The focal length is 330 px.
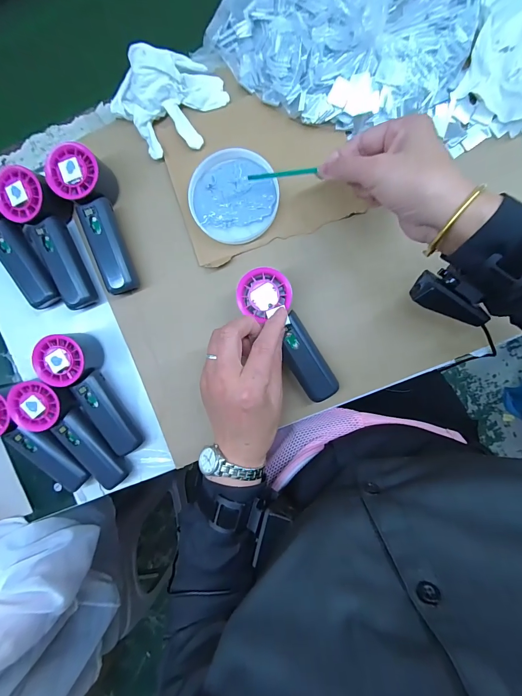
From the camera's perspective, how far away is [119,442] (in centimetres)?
38.1

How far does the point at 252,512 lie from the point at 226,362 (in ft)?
0.523

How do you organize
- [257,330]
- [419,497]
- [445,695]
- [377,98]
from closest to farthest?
1. [445,695]
2. [419,497]
3. [257,330]
4. [377,98]

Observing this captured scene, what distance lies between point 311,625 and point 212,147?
1.468ft

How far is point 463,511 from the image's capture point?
0.200m

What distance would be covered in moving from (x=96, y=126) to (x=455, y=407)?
632 mm

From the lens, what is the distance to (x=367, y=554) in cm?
20.5

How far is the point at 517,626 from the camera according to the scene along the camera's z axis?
0.151m

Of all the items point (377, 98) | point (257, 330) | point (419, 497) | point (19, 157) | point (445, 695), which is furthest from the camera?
point (19, 157)

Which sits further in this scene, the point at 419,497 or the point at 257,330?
the point at 257,330

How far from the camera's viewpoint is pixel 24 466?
1.350 feet

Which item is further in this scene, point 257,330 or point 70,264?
point 70,264

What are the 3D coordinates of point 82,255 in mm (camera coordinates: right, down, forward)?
(-218, -113, 398)

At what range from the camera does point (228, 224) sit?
0.379 meters

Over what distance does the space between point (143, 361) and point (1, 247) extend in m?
0.201

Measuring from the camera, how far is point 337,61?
33.8 centimetres

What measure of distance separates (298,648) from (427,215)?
29.9 cm

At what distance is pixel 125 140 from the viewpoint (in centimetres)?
38.7

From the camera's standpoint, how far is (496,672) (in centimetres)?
13.7

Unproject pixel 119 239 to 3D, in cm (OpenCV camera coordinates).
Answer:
(-16.3, -12.4, 37.4)

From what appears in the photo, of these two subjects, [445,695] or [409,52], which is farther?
[409,52]

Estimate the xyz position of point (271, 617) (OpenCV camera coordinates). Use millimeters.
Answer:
(7, 165, 199)

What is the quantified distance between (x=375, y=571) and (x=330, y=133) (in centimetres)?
41.4
